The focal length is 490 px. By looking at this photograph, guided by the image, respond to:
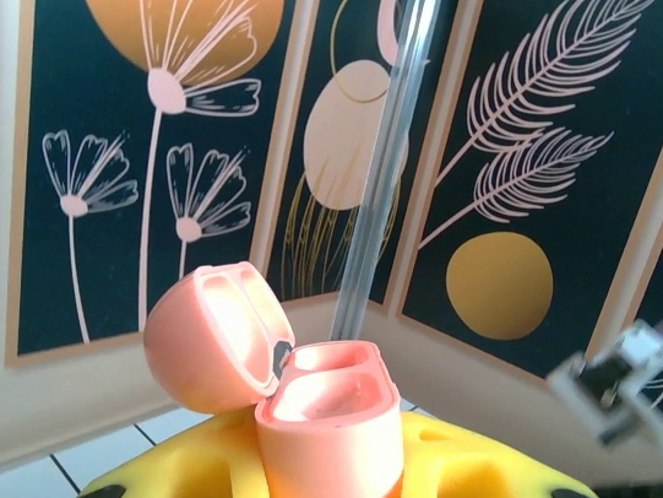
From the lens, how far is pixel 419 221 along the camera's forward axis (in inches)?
34.32

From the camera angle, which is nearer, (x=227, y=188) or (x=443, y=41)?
(x=227, y=188)

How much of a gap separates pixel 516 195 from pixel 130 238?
56.6 centimetres

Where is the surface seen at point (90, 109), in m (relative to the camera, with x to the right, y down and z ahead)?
(-0.243, -0.140, 0.488)

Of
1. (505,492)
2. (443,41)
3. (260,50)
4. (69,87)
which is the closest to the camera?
(505,492)

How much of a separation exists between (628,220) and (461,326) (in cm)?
30.5

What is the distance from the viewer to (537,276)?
750mm

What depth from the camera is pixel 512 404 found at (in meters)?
0.781

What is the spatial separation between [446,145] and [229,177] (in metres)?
0.387

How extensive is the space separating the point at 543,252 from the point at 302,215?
380mm

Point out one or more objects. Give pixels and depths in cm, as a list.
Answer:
- salmon-pink charging case [325,431]: 6.1 cm

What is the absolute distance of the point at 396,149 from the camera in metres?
0.875

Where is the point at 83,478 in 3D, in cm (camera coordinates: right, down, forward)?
(-26.5, 24.6, 51.1)

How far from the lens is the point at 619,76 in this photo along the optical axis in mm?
663

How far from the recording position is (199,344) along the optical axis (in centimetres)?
7.1

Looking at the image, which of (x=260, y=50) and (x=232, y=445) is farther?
(x=260, y=50)

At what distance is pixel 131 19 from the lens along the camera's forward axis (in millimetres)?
491

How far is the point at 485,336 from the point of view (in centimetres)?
80.6
